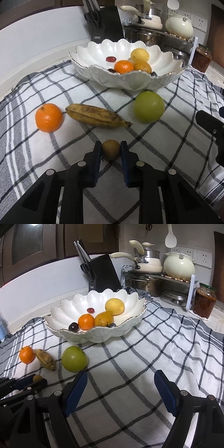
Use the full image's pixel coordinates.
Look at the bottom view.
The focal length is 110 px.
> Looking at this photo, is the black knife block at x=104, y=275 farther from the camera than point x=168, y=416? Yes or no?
Yes.
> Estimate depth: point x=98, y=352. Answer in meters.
~0.227 meters.
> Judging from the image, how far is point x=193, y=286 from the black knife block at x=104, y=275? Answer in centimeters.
~38.6 centimeters.
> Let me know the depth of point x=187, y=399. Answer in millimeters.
~53 millimeters.
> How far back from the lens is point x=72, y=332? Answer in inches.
~7.1 inches.
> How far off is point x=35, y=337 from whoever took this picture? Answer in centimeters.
~30.2 centimeters.
